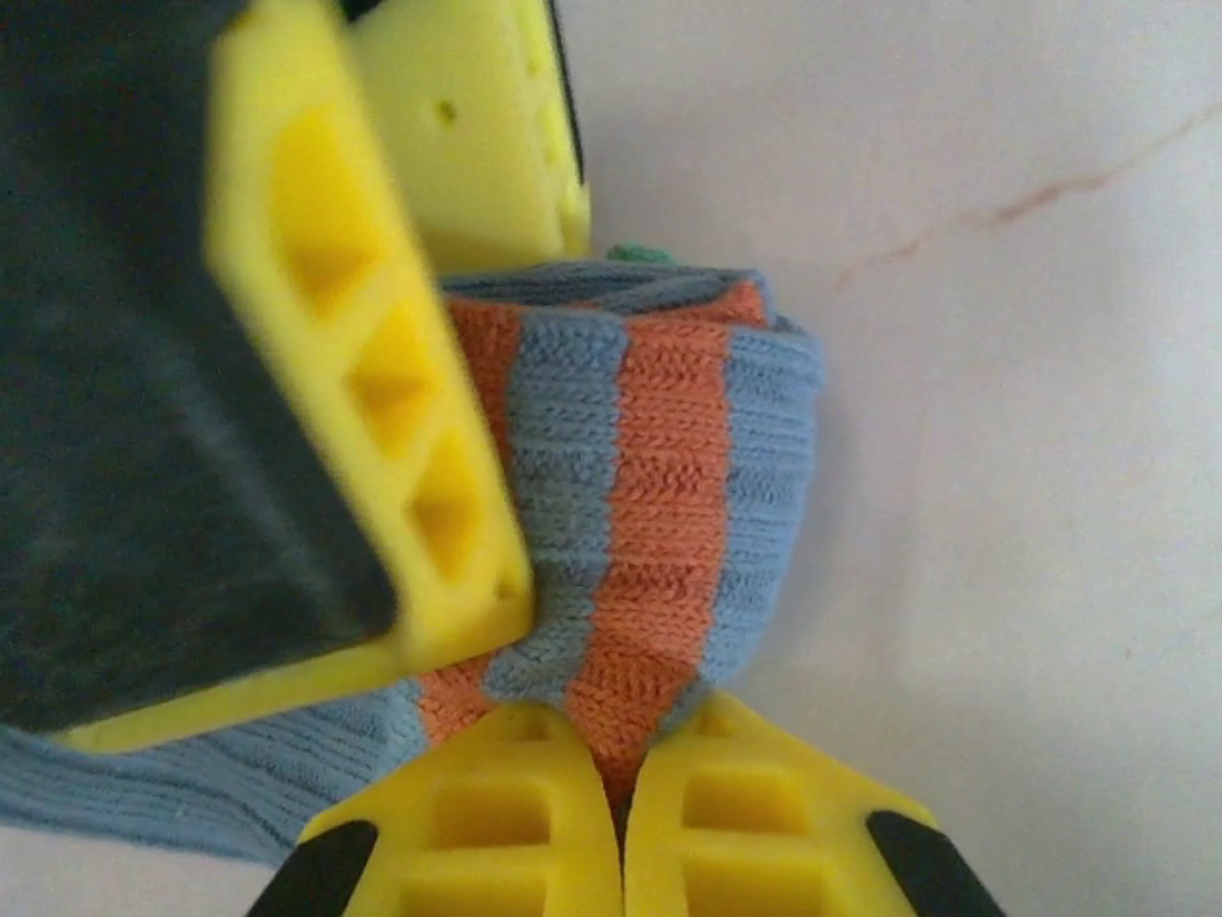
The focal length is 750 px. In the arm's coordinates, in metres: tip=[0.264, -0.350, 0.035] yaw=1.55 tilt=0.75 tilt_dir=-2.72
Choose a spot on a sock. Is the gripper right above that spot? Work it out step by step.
Sock: pixel (646, 386)
Going straight down, the gripper lands at: (670, 719)
Gap right in the picture ≈ 0.011 m (as if seen from straight overhead; perspective puts the point's pixel left of the landing spot)
Gap up in the picture ≈ 0.038 m
Picture right, in the arm's axes = (cos(yaw), sin(yaw)) = (cos(1.55), sin(1.55)) = (0.021, 1.000)
Picture up, in the arm's axes = (-sin(yaw), cos(yaw)) = (-1.000, 0.021)
Move = gap right * picture right + gap up * picture up = 0.011 * (0.021, 1.000) + 0.038 * (-1.000, 0.021) = (-0.038, 0.012) m
Goal = tip + move = (0.264, -0.350) + (-0.038, 0.012) = (0.226, -0.338) m
Length of the move = sqrt((-0.038)^2 + 0.012^2) = 0.040 m
Lined up (within 0.02 m)? 0.040 >= 0.02, so no
